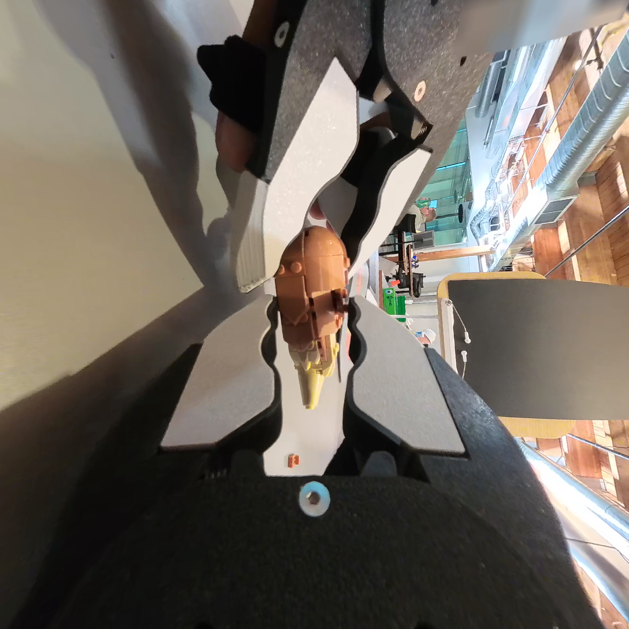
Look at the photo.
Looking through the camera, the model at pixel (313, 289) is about 0.12 metres away.
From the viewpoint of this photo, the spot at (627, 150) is 2.85 metres away.
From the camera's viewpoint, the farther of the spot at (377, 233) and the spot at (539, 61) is the spot at (539, 61).
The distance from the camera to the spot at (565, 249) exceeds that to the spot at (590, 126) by 1.76 metres.
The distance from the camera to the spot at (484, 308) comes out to 0.57 metres.
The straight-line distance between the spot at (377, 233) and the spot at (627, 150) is 4.62 metres.
